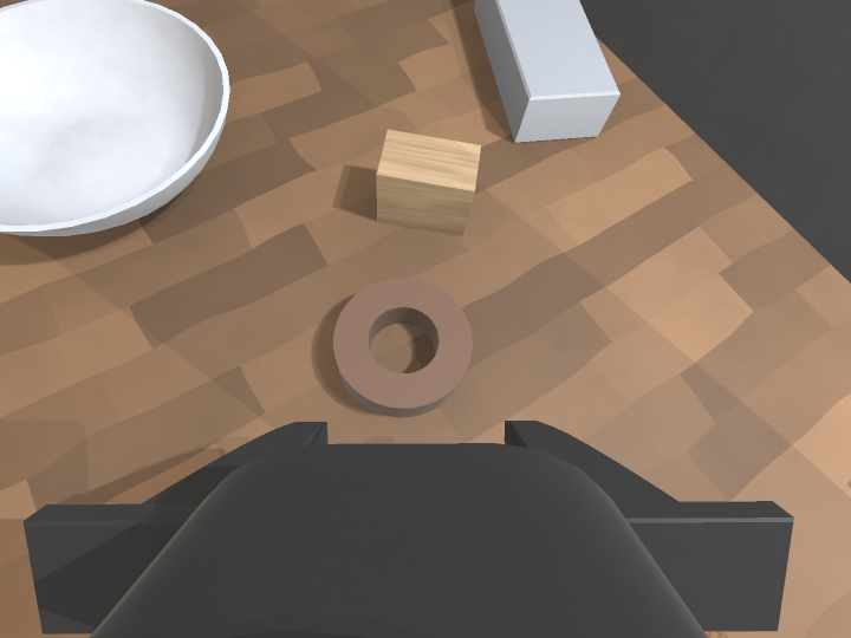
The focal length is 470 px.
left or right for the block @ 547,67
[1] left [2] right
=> [2]
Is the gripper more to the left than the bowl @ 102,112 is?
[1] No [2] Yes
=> [1]
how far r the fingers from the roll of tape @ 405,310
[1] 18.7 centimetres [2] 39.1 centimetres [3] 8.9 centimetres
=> [3]
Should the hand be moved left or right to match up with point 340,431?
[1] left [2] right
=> [1]
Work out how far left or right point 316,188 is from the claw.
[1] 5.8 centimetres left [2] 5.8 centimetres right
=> [1]
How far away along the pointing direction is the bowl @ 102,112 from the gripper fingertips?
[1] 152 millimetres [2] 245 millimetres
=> [1]
